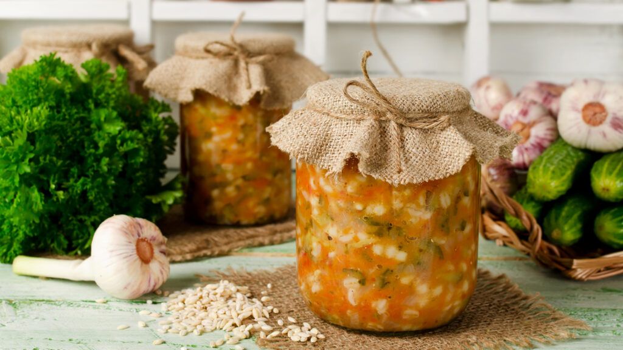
1. Width across the garlic root seen at (112,259), please.
A) 4.5 centimeters
B) 1.3 centimeters
C) 2.4 centimeters
A
2. width of the glass jar seen at (387,247)?
A) 19.9 centimeters
B) 9.3 centimeters
C) 4.3 centimeters
B
3. how big is the barley grain pile seen at (230,315) lengthwise
A) 5.3 centimeters
B) 10.2 centimeters
B
